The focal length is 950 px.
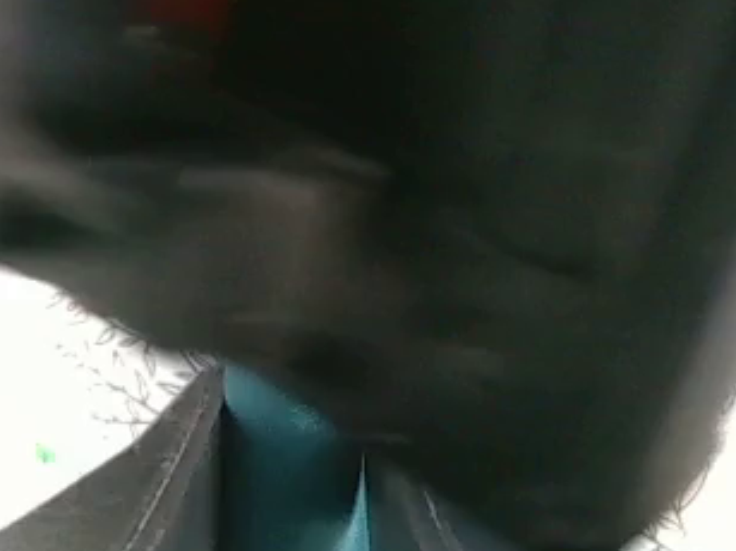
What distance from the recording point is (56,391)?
6.54 inches

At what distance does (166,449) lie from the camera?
109mm

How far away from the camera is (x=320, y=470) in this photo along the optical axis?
0.12m

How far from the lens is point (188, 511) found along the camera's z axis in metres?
0.09

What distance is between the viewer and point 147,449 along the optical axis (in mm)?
109

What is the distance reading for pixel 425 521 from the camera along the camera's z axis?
90 millimetres

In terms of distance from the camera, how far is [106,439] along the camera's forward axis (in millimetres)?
169

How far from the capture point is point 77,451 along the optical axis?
6.66 inches

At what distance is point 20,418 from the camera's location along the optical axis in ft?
0.55
